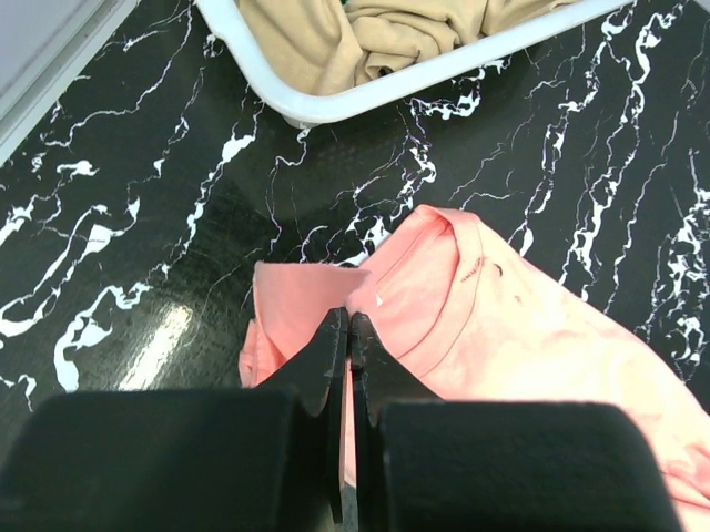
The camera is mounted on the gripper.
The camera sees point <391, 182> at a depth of 33.5 cm.
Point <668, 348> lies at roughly 37.9 cm from the camera.
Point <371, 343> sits 11.2 cm from the camera.
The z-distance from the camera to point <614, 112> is 39.9 cm.
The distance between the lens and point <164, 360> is 28.0 cm.
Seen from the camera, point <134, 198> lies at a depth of 28.8 cm.
